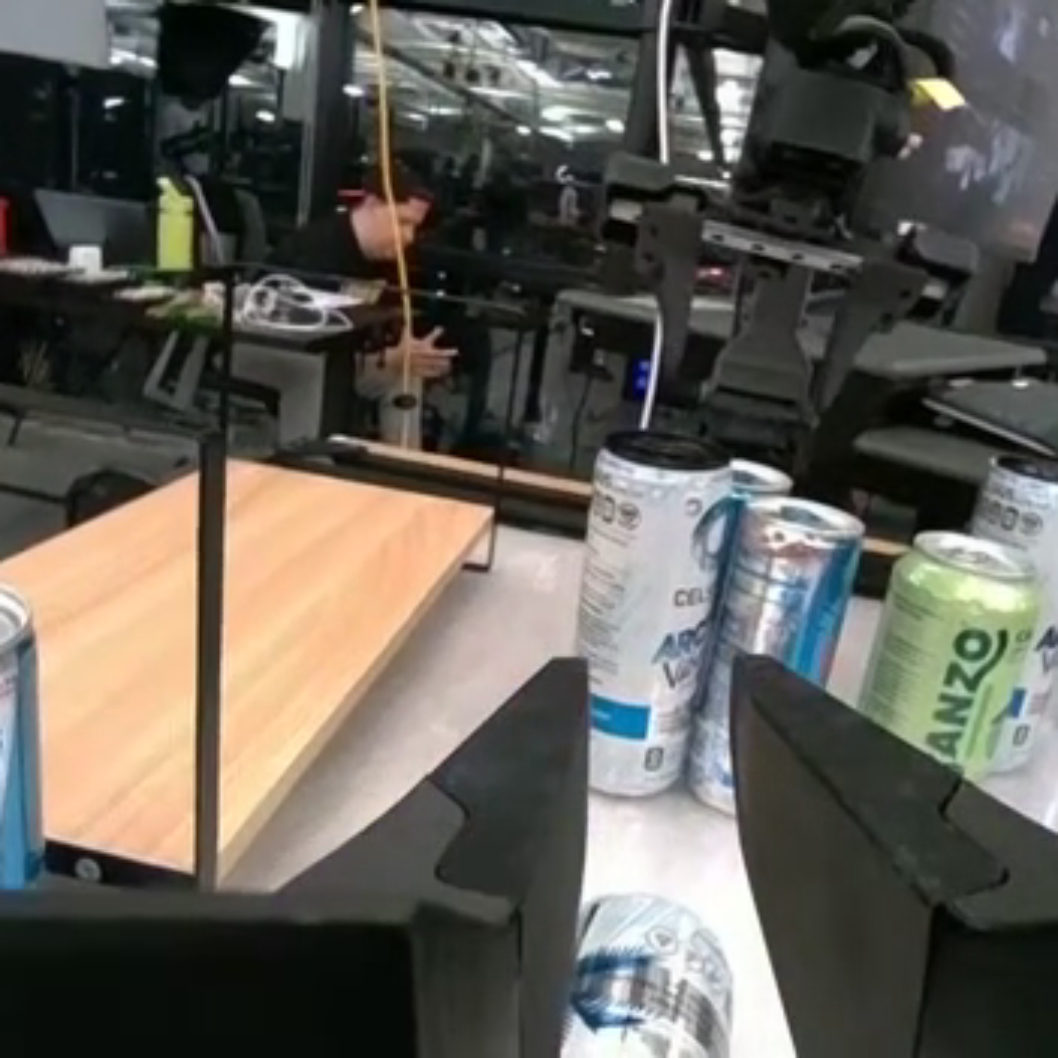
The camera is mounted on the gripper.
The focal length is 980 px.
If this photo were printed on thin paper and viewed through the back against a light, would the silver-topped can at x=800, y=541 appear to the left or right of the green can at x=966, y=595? right
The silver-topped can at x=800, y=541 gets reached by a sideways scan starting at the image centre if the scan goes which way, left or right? right
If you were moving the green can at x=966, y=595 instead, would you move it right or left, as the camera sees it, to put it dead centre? left
